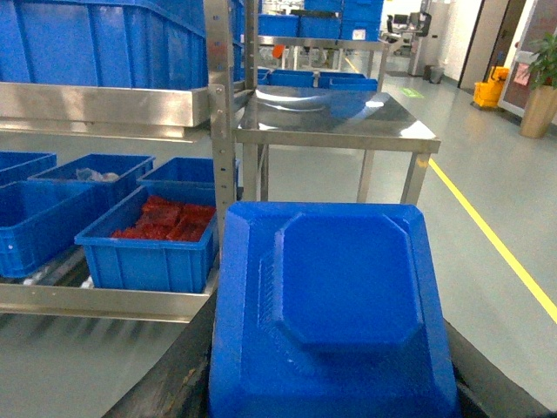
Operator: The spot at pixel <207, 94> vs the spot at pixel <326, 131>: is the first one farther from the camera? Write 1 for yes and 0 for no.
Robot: 0
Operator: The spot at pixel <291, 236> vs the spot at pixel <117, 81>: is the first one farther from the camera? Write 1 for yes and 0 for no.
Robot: 0
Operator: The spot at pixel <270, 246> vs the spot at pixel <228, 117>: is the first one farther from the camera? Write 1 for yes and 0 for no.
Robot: 0
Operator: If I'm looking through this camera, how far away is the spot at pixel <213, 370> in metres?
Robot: 0.062
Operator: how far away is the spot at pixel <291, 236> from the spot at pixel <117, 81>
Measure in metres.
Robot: 0.757
